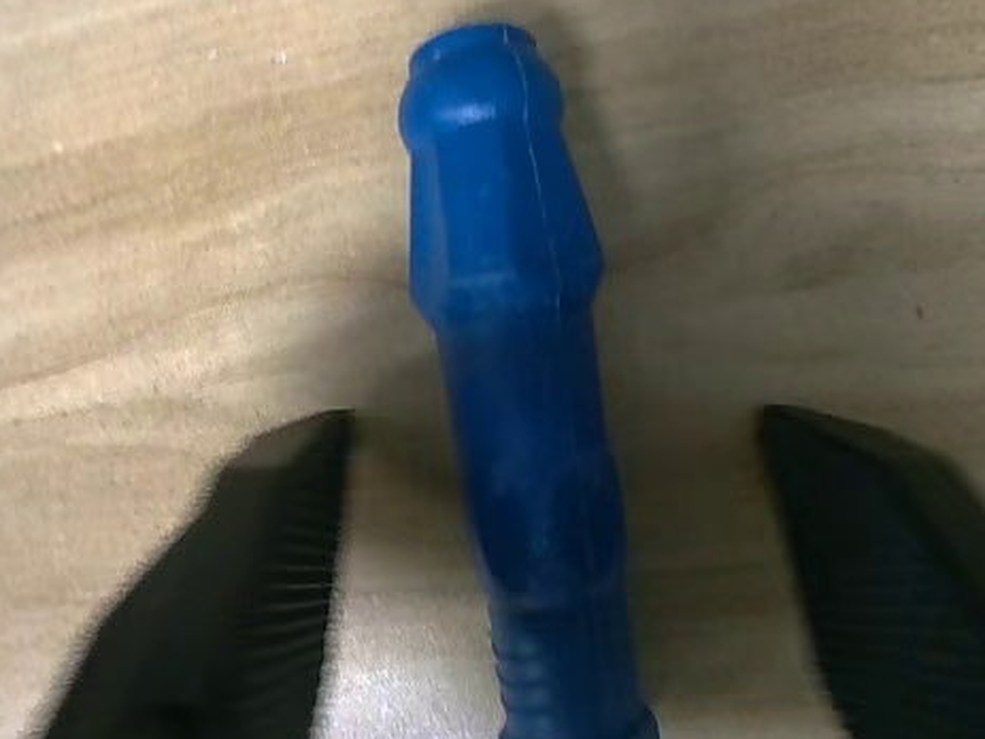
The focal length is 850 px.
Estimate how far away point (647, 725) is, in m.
0.095
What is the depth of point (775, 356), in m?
0.103
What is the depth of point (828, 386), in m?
0.103
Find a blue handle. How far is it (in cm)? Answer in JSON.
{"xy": [522, 482], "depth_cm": 9.0}
